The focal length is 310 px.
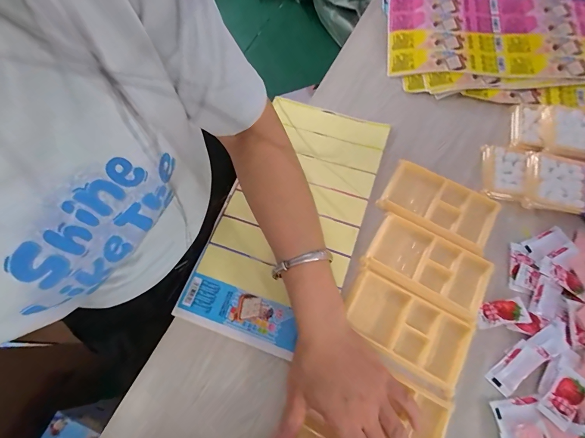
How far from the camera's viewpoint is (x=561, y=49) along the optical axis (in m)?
0.498

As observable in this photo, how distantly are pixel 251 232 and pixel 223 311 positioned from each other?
0.149 metres

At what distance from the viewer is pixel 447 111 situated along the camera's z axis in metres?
0.460

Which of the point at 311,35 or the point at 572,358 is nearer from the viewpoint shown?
the point at 572,358

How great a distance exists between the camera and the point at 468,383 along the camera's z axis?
1.093 ft

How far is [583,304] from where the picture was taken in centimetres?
34.7

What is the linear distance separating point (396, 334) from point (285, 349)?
12.1 cm

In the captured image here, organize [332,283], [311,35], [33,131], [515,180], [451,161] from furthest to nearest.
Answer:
[311,35], [451,161], [515,180], [332,283], [33,131]

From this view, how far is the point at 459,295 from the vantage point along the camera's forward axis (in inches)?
14.04

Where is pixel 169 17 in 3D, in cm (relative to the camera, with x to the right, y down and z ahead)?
(-8.4, -13.8, 21.4)

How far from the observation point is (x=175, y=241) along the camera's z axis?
0.360 metres

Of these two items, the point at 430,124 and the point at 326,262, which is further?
the point at 430,124

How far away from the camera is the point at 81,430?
63.1cm

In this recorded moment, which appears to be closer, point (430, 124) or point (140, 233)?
point (140, 233)

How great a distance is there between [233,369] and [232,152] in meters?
0.233

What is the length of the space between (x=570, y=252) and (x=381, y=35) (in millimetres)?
412

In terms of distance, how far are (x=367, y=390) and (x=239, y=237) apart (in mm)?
277

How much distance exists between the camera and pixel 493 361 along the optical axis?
13.25 inches

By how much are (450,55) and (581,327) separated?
0.401 m

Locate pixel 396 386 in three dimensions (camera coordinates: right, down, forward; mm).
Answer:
(101, 164, 306)

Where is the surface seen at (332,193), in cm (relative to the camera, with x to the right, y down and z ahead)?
(5.2, -3.3, 40.8)

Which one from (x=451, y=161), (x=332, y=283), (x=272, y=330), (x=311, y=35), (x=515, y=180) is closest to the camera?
(x=332, y=283)

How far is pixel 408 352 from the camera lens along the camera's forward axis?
1.087 ft
